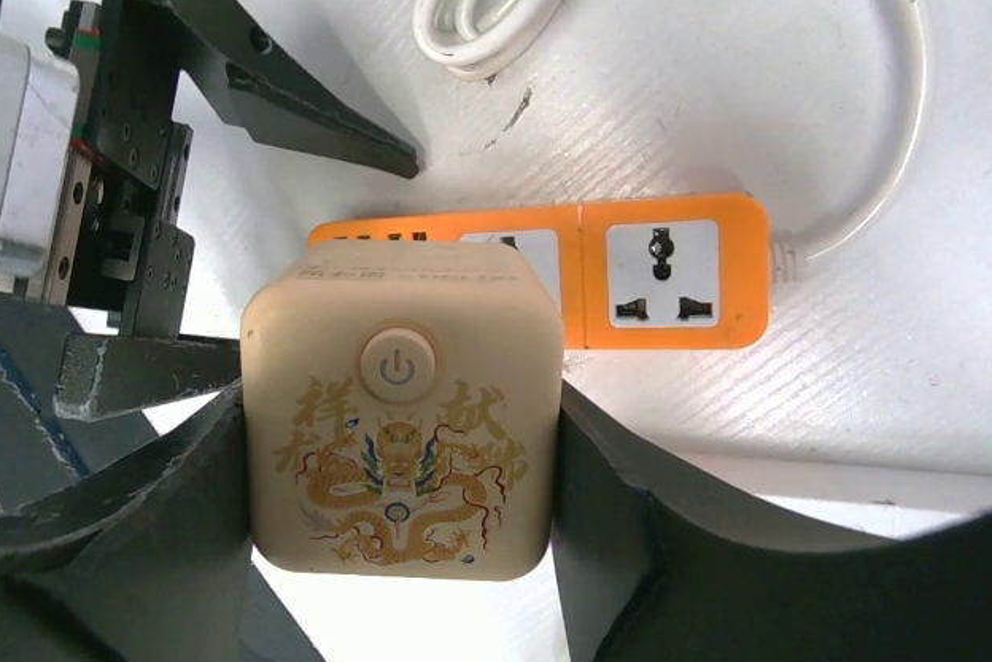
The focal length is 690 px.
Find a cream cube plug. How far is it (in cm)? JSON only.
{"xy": [401, 432], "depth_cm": 11.1}
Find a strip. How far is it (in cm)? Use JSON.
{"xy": [674, 272], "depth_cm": 19.9}
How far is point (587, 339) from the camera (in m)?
0.21
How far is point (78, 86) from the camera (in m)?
0.18
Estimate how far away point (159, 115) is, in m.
0.21
